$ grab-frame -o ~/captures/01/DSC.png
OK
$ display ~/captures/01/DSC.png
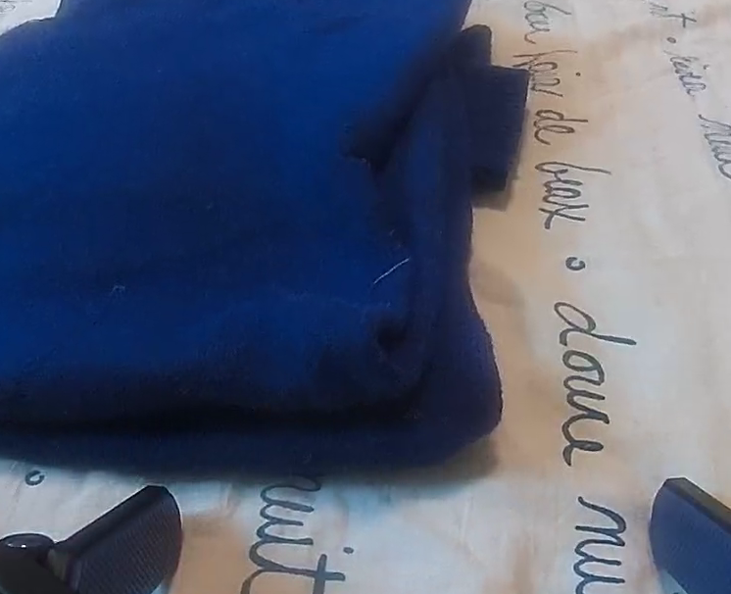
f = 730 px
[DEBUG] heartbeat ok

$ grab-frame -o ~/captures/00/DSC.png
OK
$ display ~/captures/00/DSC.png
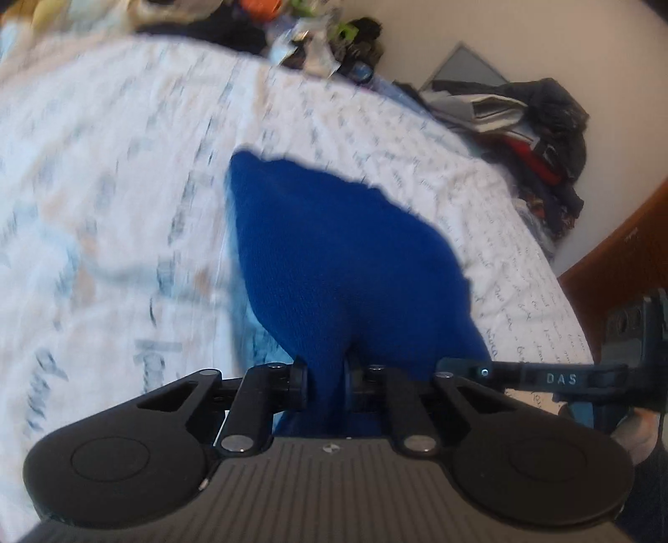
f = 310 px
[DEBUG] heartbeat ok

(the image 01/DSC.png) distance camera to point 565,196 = 0.233m.
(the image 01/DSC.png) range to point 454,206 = 0.201m.
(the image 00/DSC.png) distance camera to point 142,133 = 0.237m.
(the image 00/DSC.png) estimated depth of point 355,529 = 0.038m.
